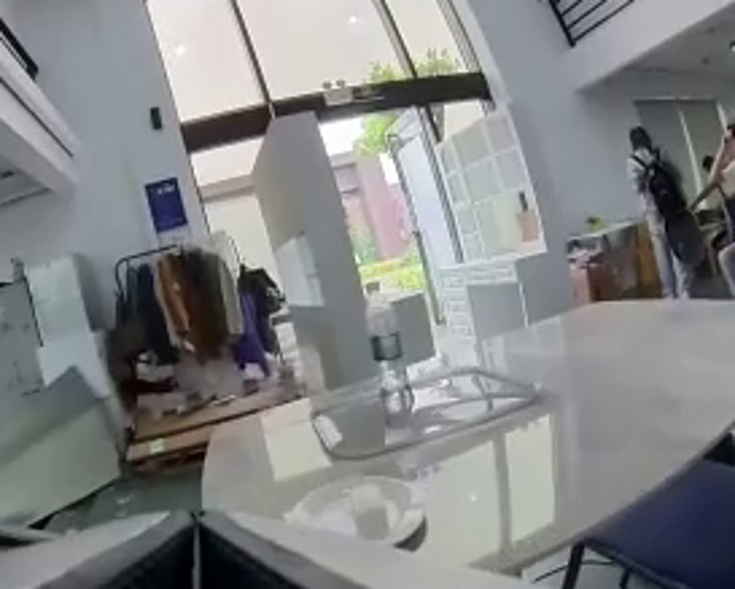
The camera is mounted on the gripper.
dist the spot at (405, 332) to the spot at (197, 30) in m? 3.62m
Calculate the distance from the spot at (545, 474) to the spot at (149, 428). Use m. 2.73m
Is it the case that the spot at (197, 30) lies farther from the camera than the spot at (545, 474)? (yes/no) Yes
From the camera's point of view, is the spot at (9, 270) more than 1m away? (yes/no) Yes
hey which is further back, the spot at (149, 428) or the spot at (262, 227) The spot at (262, 227)
